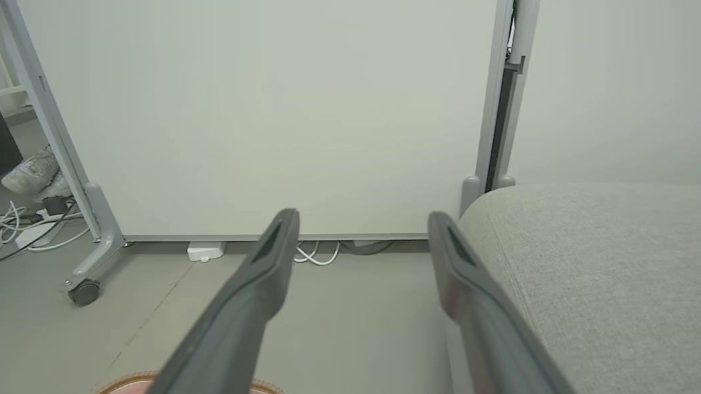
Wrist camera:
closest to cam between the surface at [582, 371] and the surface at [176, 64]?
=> The surface at [582, 371].
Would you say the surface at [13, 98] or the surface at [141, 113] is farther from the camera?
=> The surface at [13, 98].
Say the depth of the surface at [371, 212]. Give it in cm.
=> 82.3 centimeters.
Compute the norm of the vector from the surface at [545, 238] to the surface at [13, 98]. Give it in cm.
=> 312.0 centimeters.
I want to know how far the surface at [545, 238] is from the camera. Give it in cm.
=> 35.1 centimeters.
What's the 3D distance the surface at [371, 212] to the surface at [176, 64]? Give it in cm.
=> 53.4 centimeters.
